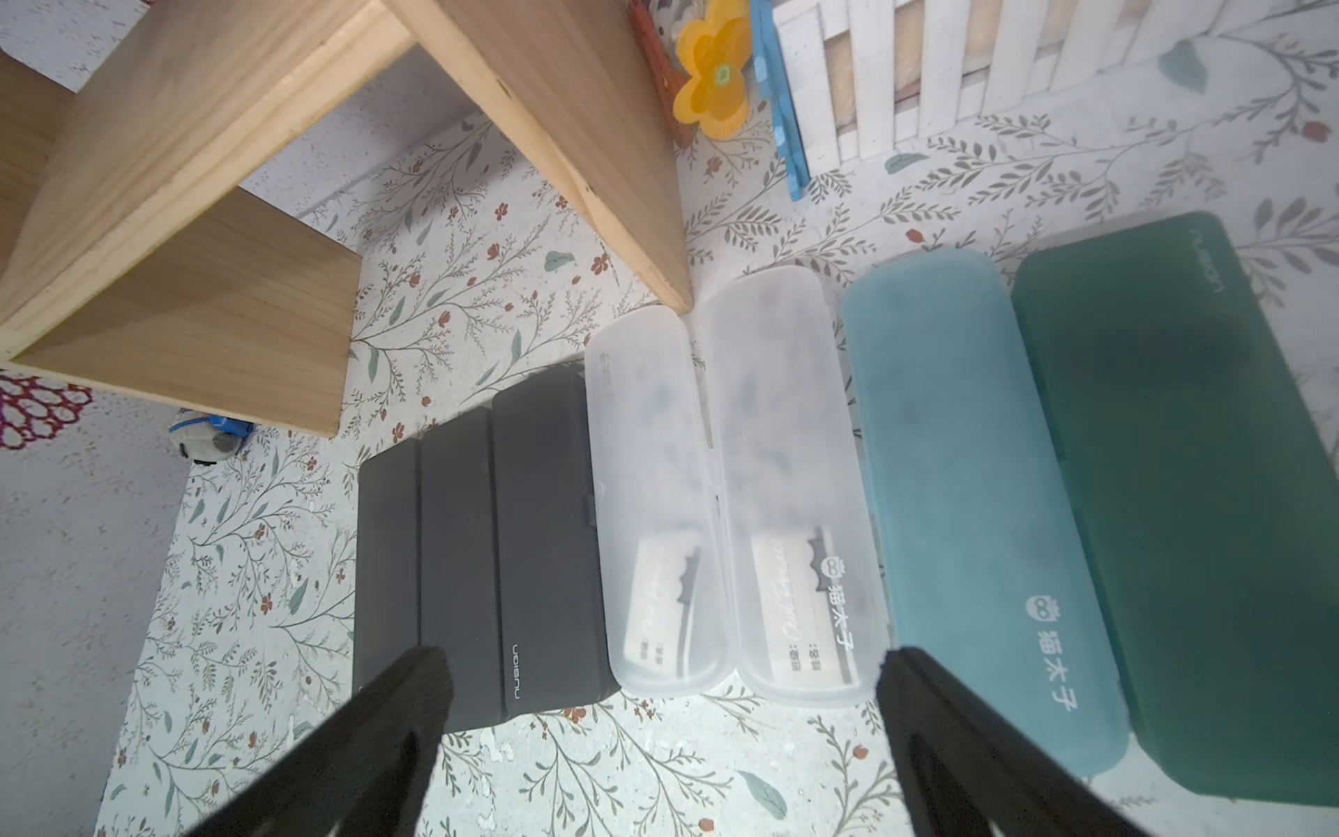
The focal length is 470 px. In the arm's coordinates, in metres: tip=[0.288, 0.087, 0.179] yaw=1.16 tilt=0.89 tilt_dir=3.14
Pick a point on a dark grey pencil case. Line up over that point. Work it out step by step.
Dark grey pencil case: at (542, 522)
Going straight down, the gripper lands at: (811, 622)
Gap right in the image: about -0.167 m
Gap up in the image: about 0.053 m
Image right, in the arm's axes = (cos(yaw), sin(yaw)) = (cos(1.16), sin(1.16)) = (0.399, 0.917)
Image up, in the arm's axes = (-sin(yaw), cos(yaw)) = (-0.917, 0.399)
Move = gap right * image right + gap up * image up = -0.167 * (0.399, 0.917) + 0.053 * (-0.917, 0.399) = (-0.115, -0.132) m
Goal = tip + move = (0.288, 0.087) + (-0.115, -0.132) = (0.173, -0.045) m
Length of the move = sqrt((-0.115)^2 + (-0.132)^2) = 0.175 m
Lined up already (within 0.02 m)? 0.175 >= 0.02, so no
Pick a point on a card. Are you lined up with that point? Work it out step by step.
Card: at (804, 601)
Going straight down, the gripper lands at: (811, 622)
Gap right in the image: about -0.003 m
Gap up in the image: about 0.010 m
Image right, in the arm's axes = (cos(yaw), sin(yaw)) = (cos(1.16), sin(1.16)) = (0.399, 0.917)
Image up, in the arm's axes = (-sin(yaw), cos(yaw)) = (-0.917, 0.399)
Move = gap right * image right + gap up * image up = -0.003 * (0.399, 0.917) + 0.010 * (-0.917, 0.399) = (-0.010, 0.001) m
Goal = tip + move = (0.288, 0.087) + (-0.010, 0.001) = (0.278, 0.088) m
Length of the move = sqrt((-0.010)^2 + 0.001^2) = 0.010 m
Lined up (within 0.02 m)? 0.010 < 0.02, so yes
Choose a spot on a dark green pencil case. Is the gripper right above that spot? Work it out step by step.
Dark green pencil case: at (1196, 471)
Going straight down, the gripper lands at: (811, 622)
Gap right in the image: about 0.150 m
Gap up in the image: about 0.057 m
Image right, in the arm's axes = (cos(yaw), sin(yaw)) = (cos(1.16), sin(1.16)) = (0.399, 0.917)
Image up, in the arm's axes = (-sin(yaw), cos(yaw)) = (-0.917, 0.399)
Move = gap right * image right + gap up * image up = 0.150 * (0.399, 0.917) + 0.057 * (-0.917, 0.399) = (0.008, 0.160) m
Goal = tip + move = (0.288, 0.087) + (0.008, 0.160) = (0.296, 0.247) m
Length of the move = sqrt(0.008^2 + 0.160^2) = 0.160 m
Lined up (within 0.02 m)? 0.160 >= 0.02, so no
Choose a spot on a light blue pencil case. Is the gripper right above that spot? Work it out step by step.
Light blue pencil case: at (964, 471)
Going straight down, the gripper lands at: (811, 622)
Gap right in the image: about 0.077 m
Gap up in the image: about 0.065 m
Image right, in the arm's axes = (cos(yaw), sin(yaw)) = (cos(1.16), sin(1.16)) = (0.399, 0.917)
Image up, in the arm's axes = (-sin(yaw), cos(yaw)) = (-0.917, 0.399)
Move = gap right * image right + gap up * image up = 0.077 * (0.399, 0.917) + 0.065 * (-0.917, 0.399) = (-0.029, 0.097) m
Goal = tip + move = (0.288, 0.087) + (-0.029, 0.097) = (0.259, 0.184) m
Length of the move = sqrt((-0.029)^2 + 0.097^2) = 0.101 m
Lined up (within 0.02 m)? 0.101 >= 0.02, so no
